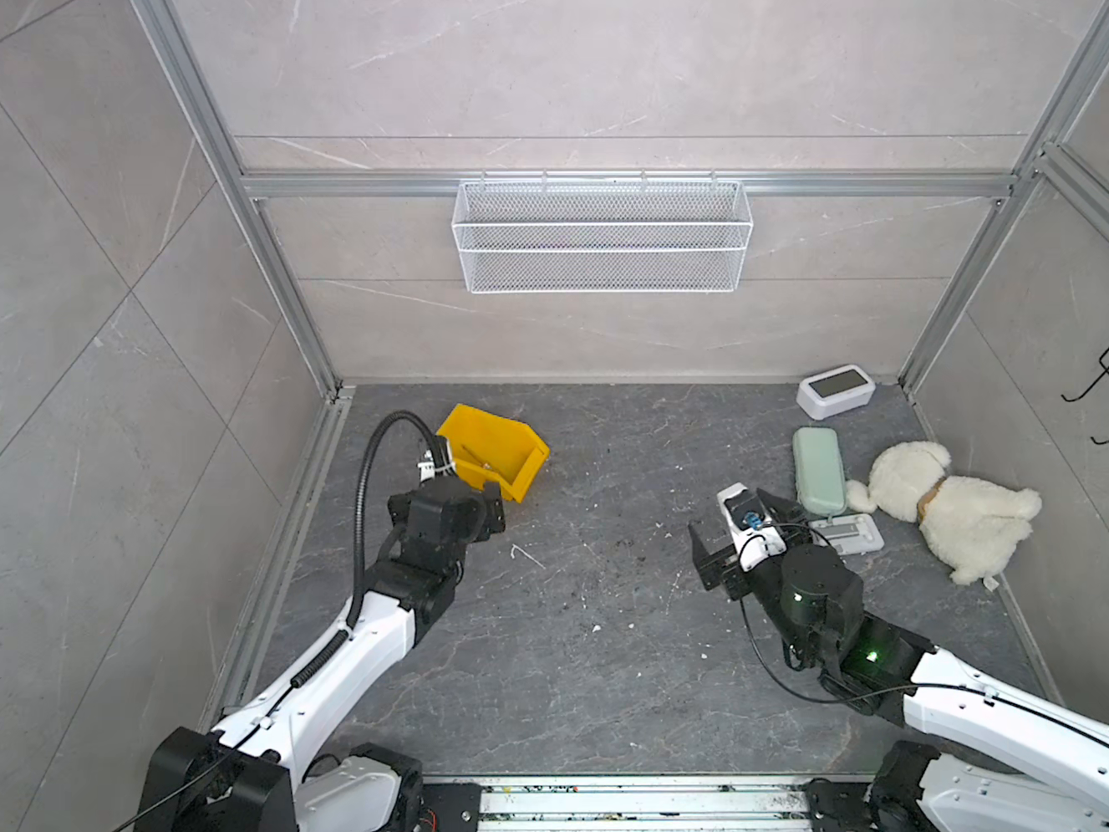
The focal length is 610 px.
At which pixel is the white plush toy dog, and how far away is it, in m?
(974, 526), 0.919 m
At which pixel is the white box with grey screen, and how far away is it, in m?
(831, 391), 1.145 m
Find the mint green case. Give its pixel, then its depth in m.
(820, 467), 1.062 m
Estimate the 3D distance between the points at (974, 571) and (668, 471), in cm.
49.6
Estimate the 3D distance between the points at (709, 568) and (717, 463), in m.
0.437
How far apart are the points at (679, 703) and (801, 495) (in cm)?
40.0
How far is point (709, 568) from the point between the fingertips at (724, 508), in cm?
9.9
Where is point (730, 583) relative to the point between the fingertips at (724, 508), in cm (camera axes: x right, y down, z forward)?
-1.1, 7.4, -8.0
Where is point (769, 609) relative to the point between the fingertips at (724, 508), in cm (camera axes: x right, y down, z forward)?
2.4, 9.4, -11.4
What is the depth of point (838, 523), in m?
1.010
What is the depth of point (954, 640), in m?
0.901
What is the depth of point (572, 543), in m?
1.004
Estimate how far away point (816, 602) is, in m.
0.556
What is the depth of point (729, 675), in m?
0.868
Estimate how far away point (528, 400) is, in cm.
120.7
